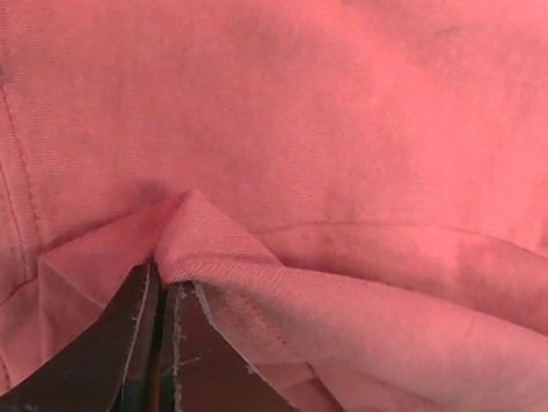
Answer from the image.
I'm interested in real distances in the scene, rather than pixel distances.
distance the spot at (155, 221) to the spot at (301, 388) - 7.1 cm
distance the spot at (27, 154) to the spot at (502, 107) - 14.0 cm
distance the spot at (25, 231) to the spot at (145, 38) - 5.5 cm
closest between the spot at (145, 38) and the spot at (502, 107) - The spot at (145, 38)
camera depth of the spot at (25, 231) - 14.9 cm
the spot at (301, 388)/the spot at (27, 154) closer to camera - The spot at (27, 154)
far object the spot at (315, 233) vs the spot at (155, 221) - The spot at (315, 233)
